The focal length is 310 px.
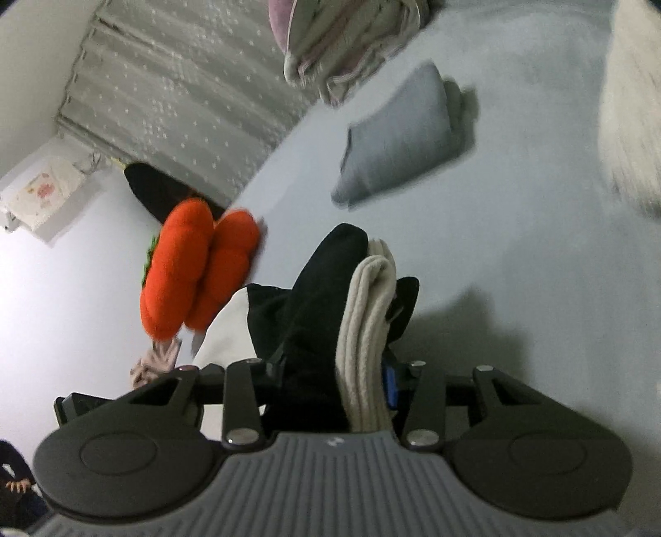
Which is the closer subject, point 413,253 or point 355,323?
point 355,323

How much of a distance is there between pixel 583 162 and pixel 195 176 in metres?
2.615

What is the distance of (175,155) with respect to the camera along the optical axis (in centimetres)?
214.9

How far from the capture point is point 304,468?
4.8 centimetres

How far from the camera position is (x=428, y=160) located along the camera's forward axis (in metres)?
0.296

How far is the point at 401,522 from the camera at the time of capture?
1.35 inches

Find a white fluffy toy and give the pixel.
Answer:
(628, 116)

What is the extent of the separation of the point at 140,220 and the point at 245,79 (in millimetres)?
1382

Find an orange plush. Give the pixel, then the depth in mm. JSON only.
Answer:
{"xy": [198, 269], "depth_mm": 628}

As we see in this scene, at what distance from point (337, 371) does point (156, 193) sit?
102.21 inches

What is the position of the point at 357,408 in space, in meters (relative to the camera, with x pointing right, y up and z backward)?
(0.008, -0.049, -0.106)

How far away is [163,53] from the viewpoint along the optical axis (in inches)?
61.55

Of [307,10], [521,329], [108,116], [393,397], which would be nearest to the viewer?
[393,397]

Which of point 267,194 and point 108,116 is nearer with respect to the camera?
point 267,194

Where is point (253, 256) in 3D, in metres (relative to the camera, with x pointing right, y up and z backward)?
(-0.194, 0.043, -0.721)

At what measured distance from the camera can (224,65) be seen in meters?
1.710

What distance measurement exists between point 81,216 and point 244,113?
149.9 cm

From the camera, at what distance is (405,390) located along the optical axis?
0.285 ft

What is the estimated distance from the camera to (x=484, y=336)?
0.181 meters
